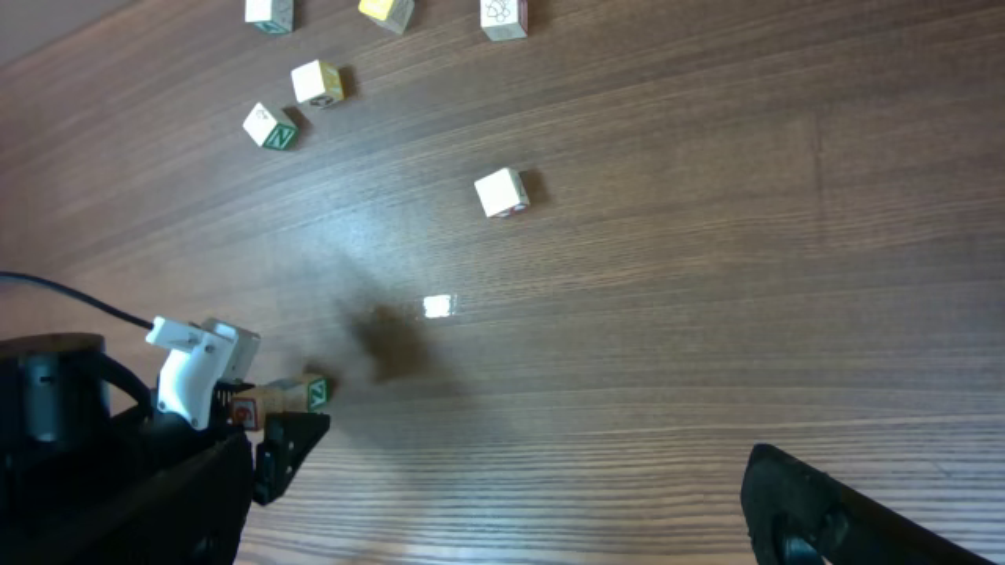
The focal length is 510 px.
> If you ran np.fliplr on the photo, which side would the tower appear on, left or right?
right
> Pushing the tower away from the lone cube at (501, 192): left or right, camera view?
left
